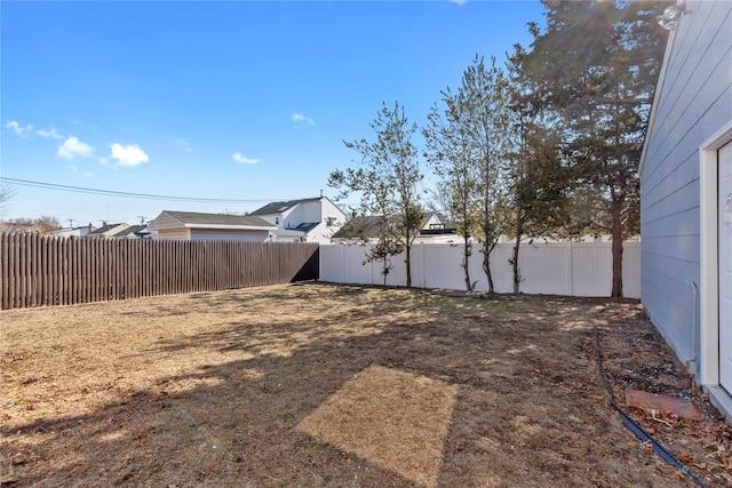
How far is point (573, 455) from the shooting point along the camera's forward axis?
210 cm

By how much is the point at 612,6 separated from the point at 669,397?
832 cm

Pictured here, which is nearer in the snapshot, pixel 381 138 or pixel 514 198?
pixel 514 198

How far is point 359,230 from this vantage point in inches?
469

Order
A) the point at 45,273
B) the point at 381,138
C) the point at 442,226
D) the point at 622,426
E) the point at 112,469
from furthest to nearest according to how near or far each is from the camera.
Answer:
the point at 442,226, the point at 381,138, the point at 45,273, the point at 622,426, the point at 112,469

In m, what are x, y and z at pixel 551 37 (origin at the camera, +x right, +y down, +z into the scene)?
(4.42, -4.93, 8.32)

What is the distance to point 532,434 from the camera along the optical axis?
235 cm

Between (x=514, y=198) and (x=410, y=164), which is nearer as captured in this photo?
(x=514, y=198)

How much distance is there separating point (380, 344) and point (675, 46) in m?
4.93

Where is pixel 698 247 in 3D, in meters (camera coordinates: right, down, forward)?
(2.95, 0.03, 3.11)

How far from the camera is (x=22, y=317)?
6625 mm

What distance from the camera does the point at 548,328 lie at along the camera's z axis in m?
5.60

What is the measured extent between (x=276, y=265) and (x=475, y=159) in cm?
795

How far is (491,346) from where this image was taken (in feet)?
15.0

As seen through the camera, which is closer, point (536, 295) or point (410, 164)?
point (536, 295)

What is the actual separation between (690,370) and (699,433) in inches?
53.1

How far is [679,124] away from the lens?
375 cm

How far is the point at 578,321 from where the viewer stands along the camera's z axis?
20.0 ft

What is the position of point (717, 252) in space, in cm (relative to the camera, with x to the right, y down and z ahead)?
(286, 7, 284)

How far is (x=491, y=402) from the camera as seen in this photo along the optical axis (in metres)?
2.86

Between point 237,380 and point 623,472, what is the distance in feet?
10.1

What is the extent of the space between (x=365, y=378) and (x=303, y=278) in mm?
10931

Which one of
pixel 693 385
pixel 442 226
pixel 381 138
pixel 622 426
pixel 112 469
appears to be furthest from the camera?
pixel 442 226
